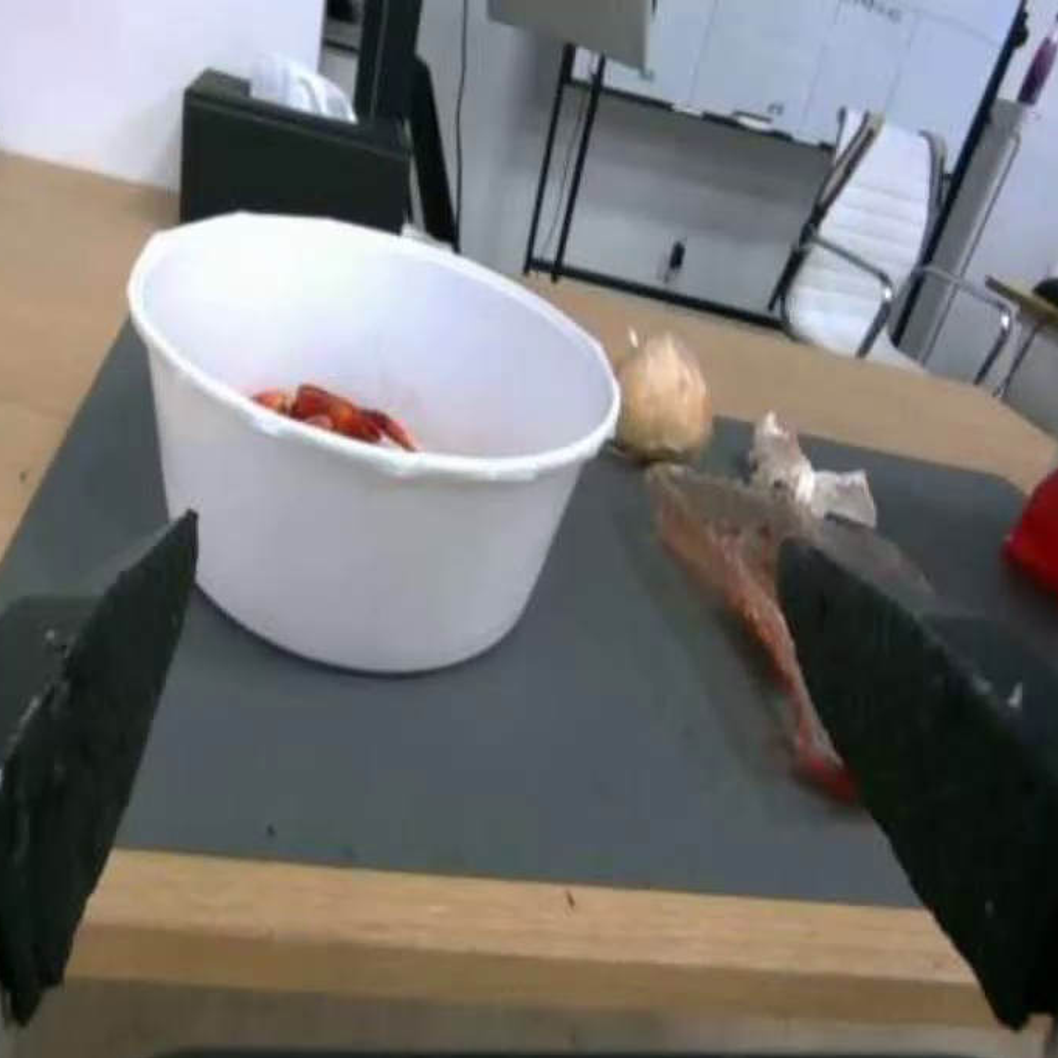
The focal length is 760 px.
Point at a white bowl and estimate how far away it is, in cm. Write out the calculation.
Position in the image: (362, 556)
Endpoints: (142, 339), (552, 540)
Span in the image = sqrt((552 - 142)**2 + (540 - 339)**2) = 457 px
Actual span ~ 18.1 cm
Depth = focal length * actual span / span in the image = 760 * 18.1 / 457 = 30.1 cm
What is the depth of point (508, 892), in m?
0.27
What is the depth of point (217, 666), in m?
0.32
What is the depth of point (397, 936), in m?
0.25
